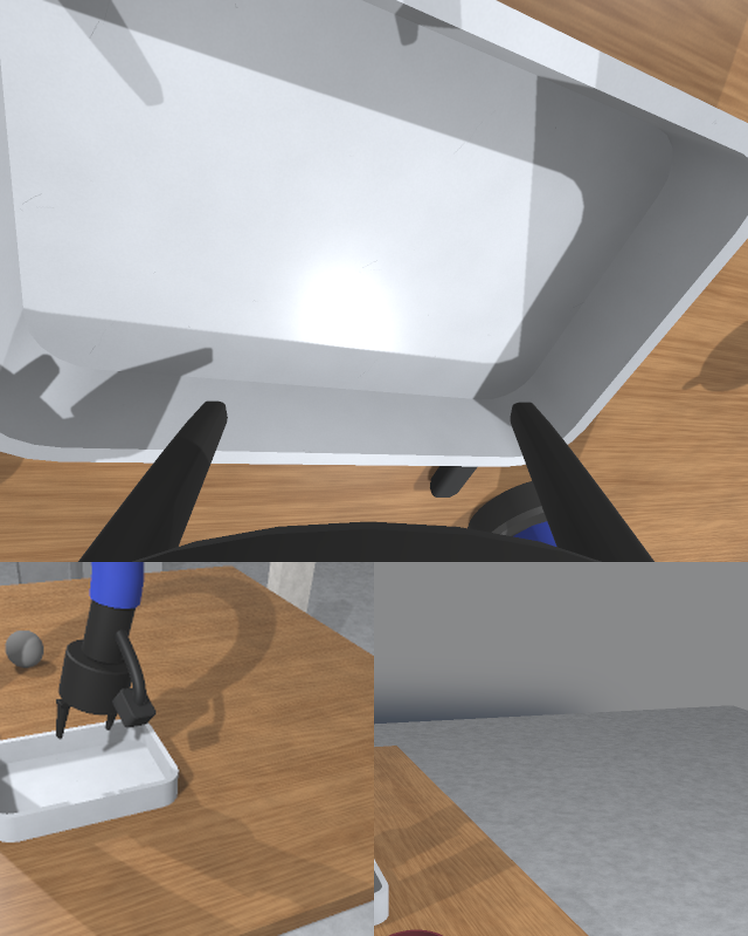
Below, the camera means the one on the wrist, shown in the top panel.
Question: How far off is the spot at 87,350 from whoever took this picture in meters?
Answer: 0.154 m

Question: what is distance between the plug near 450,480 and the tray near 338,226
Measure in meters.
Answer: 0.177 m

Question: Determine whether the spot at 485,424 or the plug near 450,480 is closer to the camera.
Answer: The spot at 485,424

